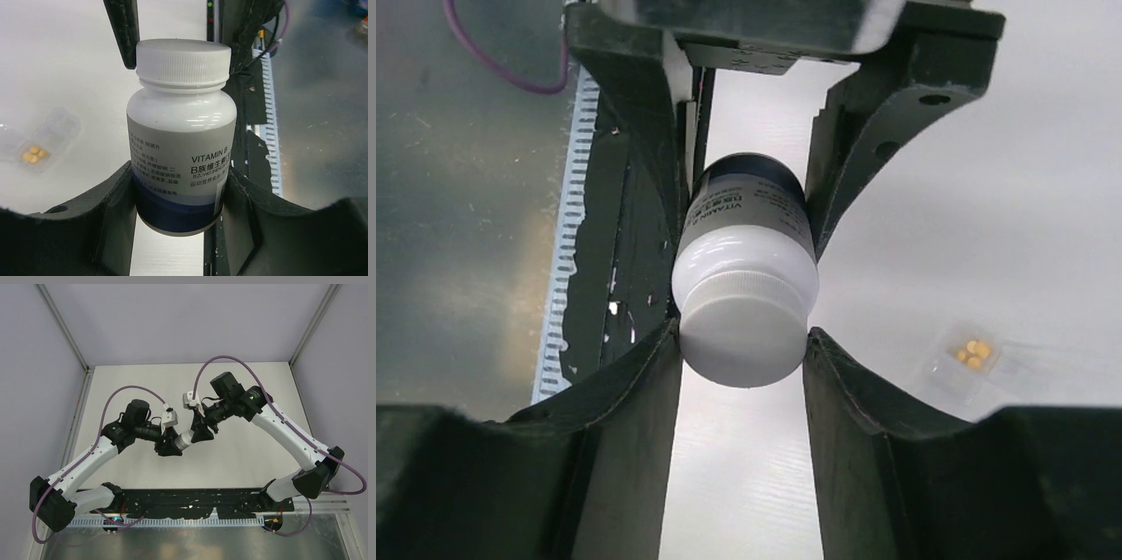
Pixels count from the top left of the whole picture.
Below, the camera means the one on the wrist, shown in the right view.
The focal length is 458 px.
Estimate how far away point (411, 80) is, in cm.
50.9
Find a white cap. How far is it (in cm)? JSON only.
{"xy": [746, 306], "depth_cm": 12.9}
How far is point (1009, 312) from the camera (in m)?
0.372
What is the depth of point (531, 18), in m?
0.489
